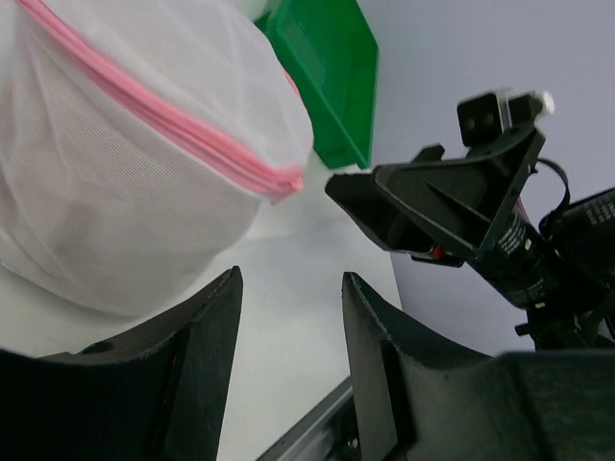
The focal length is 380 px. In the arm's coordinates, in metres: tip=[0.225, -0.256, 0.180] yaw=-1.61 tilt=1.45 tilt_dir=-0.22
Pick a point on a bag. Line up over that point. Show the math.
Bag: pixel (155, 120)
Spot straight below the gripper: (68, 325)
Offset right in the picture ≈ -0.059 m (measured parallel to the ground, though from here the point appears right of the landing spot)
Offset up in the picture ≈ 0.047 m
Picture right, in the arm's axes = (cos(yaw), sin(yaw)) = (cos(-1.61), sin(-1.61)) = (-0.039, -0.999)
Picture up, in the arm's axes = (-sin(yaw), cos(yaw)) = (0.999, -0.039)
Move = offset right × picture right + offset up × picture up = -0.059 × (-0.039, -0.999) + 0.047 × (0.999, -0.039) = (0.049, 0.057) m
New position = tip + move = (0.225, -0.256) + (0.049, 0.057) = (0.274, -0.199) m
Distance to move = √(0.049² + 0.057²) = 0.075 m
Lined up to begin with (within 0.02 m)? 0.075 ≥ 0.02, so no
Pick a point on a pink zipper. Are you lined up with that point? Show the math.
Pink zipper: pixel (212, 146)
Spot straight below the gripper: (68, 325)
Offset right in the picture ≈ -0.038 m (measured parallel to the ground, though from here the point appears right of the landing spot)
Offset up in the picture ≈ 0.045 m
Picture right, in the arm's axes = (cos(yaw), sin(yaw)) = (cos(-1.61), sin(-1.61)) = (-0.039, -0.999)
Picture up, in the arm's axes = (-sin(yaw), cos(yaw)) = (0.999, -0.039)
Move = offset right × picture right + offset up × picture up = -0.038 × (-0.039, -0.999) + 0.045 × (0.999, -0.039) = (0.046, 0.036) m
New position = tip + move = (0.225, -0.256) + (0.046, 0.036) = (0.271, -0.220) m
Distance to move = √(0.046² + 0.036²) = 0.058 m
Lined up (within 0.02 m)? 0.058 ≥ 0.02, so no
